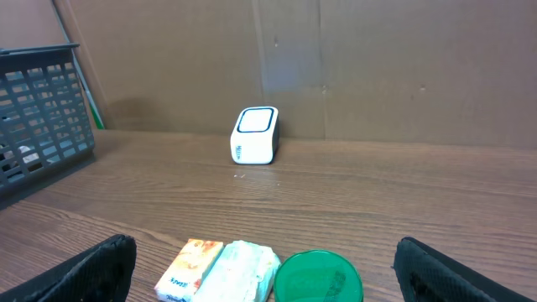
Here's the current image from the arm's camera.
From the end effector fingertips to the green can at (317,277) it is 13.2 cm.
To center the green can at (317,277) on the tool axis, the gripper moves 3.9 cm to the right and 10.2 cm down.
